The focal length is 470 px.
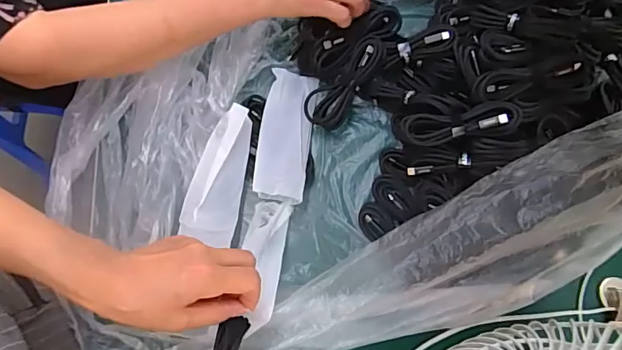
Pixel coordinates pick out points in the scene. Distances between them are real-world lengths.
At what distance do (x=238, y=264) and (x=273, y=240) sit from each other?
0.099m

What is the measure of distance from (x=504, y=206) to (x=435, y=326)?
0.411ft

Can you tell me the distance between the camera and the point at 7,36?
1.302 ft

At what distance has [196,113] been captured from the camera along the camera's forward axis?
0.475 m

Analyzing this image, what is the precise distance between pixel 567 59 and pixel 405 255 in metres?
0.235

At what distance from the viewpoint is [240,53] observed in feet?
1.671

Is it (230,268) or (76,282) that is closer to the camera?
(76,282)

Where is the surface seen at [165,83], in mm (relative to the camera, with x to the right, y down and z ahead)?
(-148, -93, 482)

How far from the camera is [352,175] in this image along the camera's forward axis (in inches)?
20.05

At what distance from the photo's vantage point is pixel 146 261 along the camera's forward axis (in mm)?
341

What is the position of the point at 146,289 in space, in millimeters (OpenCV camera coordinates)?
(-113, 79, 326)

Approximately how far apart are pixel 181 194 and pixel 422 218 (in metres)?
0.233

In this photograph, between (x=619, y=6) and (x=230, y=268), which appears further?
(x=619, y=6)

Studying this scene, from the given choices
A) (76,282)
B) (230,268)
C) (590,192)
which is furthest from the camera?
(590,192)

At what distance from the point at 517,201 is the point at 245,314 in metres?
0.248

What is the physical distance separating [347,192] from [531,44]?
0.228 m

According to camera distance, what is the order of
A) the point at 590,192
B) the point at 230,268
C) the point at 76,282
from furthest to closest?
the point at 590,192 → the point at 230,268 → the point at 76,282

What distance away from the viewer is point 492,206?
1.331 feet

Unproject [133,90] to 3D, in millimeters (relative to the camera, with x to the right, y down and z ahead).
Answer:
(-179, -85, 477)

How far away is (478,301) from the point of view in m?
0.435

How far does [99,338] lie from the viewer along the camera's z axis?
0.442 meters

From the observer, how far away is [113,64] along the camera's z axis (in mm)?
442
